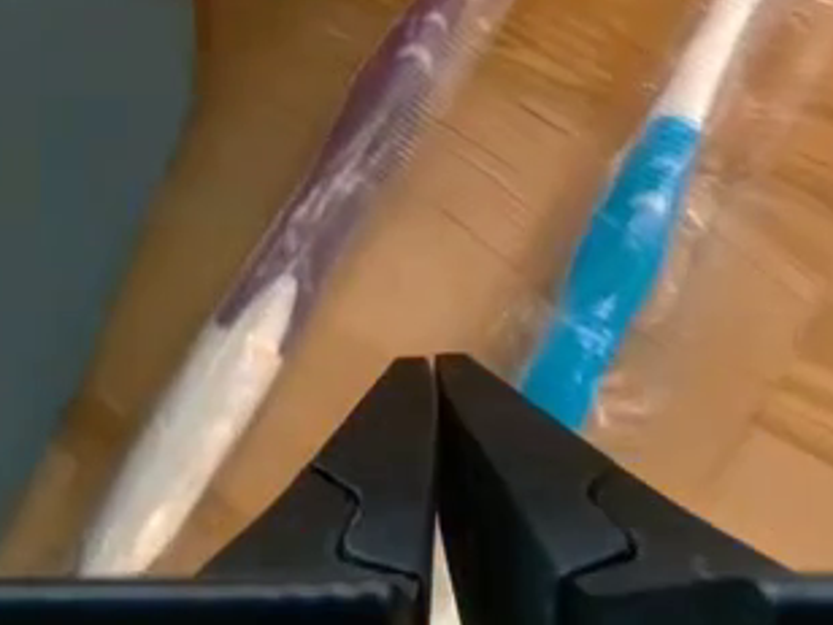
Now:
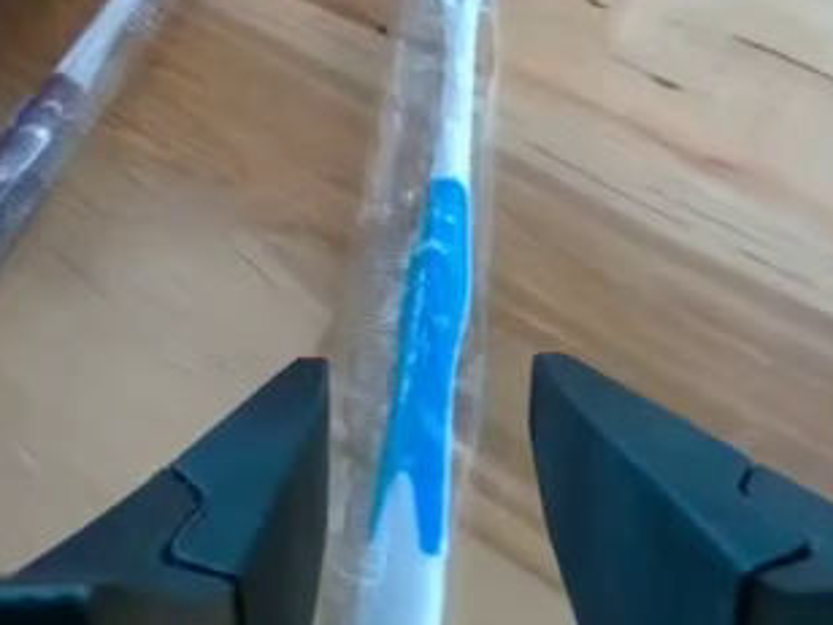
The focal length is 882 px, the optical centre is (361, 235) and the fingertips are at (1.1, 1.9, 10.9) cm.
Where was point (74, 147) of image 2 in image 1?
[464, 73]
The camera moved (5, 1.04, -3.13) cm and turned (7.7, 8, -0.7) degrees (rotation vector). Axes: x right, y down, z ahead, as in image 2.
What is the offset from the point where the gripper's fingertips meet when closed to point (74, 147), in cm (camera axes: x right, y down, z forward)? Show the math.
Match in image 1: (464, 73)
Lens distortion: small
With the camera's turn undone = (464, 73) rotated by (-7.7, -8, 0.7) degrees = (341, 195)
Disparity in x = 341 - 74 = 267 px
Pixels from centre = 341 - 361 = -20 px
Depth = (focal length × move right - pixels from centre × move ahead) / disparity = (882 × 5 - (-20) × (-3.13)) / 267 = (4410 - 62.6) / 267 = 4347.4 / 267 = 16.3 cm
Right of the camera = (x - centre x) × depth / focal length = (74 - 361) × 16.3 / 882 = -5.3 cm
Down from the camera = (y - centre y) × depth / focal length = (147 - 235) × 16.3 / 882 = -1.6 cm
Offset = (right, down, depth) - fingertips = (-5.3, -1.6, 16.3) - (1.1, 1.9, 10.9) = (-6.4, -3.5, 5.4) cm
Between the fingers? no
